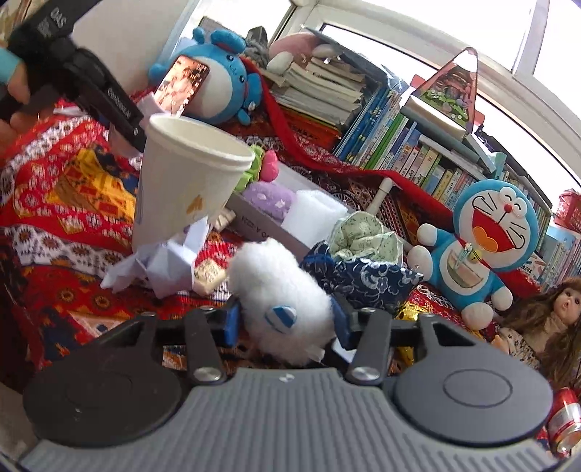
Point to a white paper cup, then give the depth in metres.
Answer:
(185, 185), 0.144 metres

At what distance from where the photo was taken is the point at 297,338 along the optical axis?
0.384ft

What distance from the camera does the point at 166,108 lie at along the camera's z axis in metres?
0.451

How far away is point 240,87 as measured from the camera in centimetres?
54.4

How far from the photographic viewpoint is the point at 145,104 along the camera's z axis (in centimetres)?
21.7

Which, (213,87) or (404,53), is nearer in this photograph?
(213,87)

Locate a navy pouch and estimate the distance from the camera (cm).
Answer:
[363,280], 19.0 cm

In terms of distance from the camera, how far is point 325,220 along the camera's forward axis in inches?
11.31

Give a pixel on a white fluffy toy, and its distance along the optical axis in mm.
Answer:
(280, 294), 119 mm

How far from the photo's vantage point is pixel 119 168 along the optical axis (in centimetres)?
25.9

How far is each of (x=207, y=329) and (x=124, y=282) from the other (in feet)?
0.290

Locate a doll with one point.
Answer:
(552, 320)

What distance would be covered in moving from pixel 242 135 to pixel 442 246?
50.5 cm

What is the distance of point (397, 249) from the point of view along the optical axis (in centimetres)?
28.2

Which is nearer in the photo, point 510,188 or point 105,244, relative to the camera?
point 105,244

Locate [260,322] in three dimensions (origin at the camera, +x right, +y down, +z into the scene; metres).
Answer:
(-0.013, 0.042, 0.120)

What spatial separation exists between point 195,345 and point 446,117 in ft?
2.194

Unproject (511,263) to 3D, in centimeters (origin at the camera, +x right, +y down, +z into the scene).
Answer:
(36.9, 5.2, 33.2)

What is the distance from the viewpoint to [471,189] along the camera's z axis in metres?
0.390

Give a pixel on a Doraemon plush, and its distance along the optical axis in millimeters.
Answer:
[487,247], 353 millimeters

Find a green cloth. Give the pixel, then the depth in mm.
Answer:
(363,236), 300 mm

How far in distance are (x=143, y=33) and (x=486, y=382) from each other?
66.1cm

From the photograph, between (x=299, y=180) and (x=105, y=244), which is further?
(x=299, y=180)
